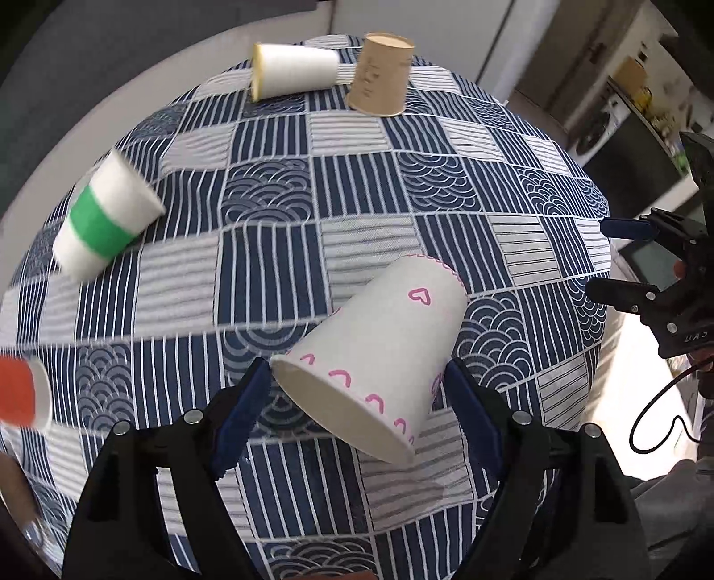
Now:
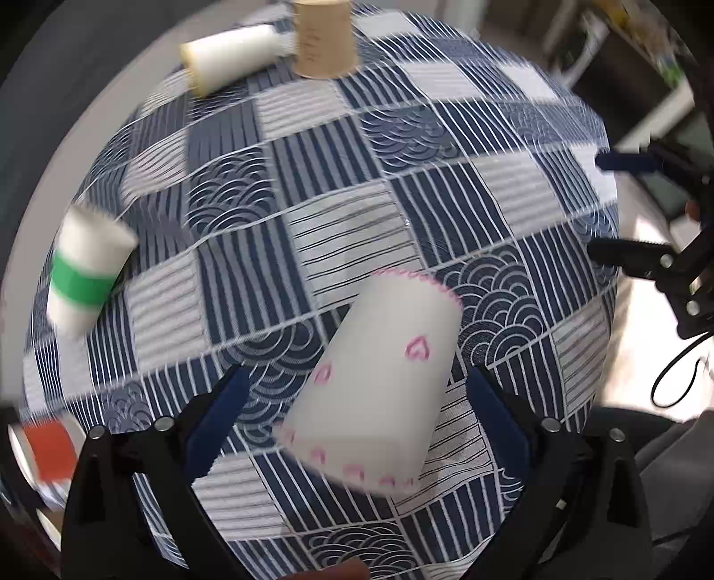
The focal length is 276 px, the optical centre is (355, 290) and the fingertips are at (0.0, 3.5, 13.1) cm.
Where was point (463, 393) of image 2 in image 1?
[449, 419]
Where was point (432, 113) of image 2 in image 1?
[459, 167]
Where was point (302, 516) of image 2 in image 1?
[271, 521]
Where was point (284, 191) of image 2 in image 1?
[319, 203]
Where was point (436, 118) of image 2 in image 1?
[463, 171]
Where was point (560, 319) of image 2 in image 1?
[546, 366]
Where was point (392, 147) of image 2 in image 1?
[422, 188]
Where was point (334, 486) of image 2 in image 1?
[314, 490]
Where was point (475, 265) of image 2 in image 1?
[478, 305]
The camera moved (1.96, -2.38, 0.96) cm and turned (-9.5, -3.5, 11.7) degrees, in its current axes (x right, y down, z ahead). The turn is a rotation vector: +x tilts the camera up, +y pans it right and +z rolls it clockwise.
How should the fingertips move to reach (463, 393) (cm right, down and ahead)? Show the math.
Same point in image 1: (449, 419)
Lens distortion: noticeable, but triangulation still works here
Corrected for the turn = (449, 419) rotated by (9.5, 3.5, -11.7) degrees = (482, 347)
Disparity in y = 347 - 393 = -46 px
Pixels from centre = 347 - 290 = 57 px
Depth = (focal length * move down - pixels from centre * move ahead) / disparity = (276 * (-2.38) - 57 * 0.96) / (-46) = (-656.88 - 54.72) / (-46) = -711.6 / (-46) = 15.5 cm
Right of the camera: about 6.7 cm
Down from the camera: about 6.4 cm
From the fingertips = (right, down, depth) - fingertips = (6.7, 6.4, 15.5) - (0.0, 3.5, 13.1) = (6.7, 2.9, 2.4) cm
Between the fingers? no
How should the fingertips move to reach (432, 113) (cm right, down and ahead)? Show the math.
Same point in image 1: (459, 167)
Lens distortion: too large to triangulate
Estimated depth: about 20.4 cm
Right of the camera: about 6.9 cm
Down from the camera: about -15.9 cm
From the fingertips = (right, down, depth) - fingertips = (6.9, -15.9, 20.4) - (0.0, 3.5, 13.1) = (6.9, -19.4, 7.3) cm
Between the fingers? no
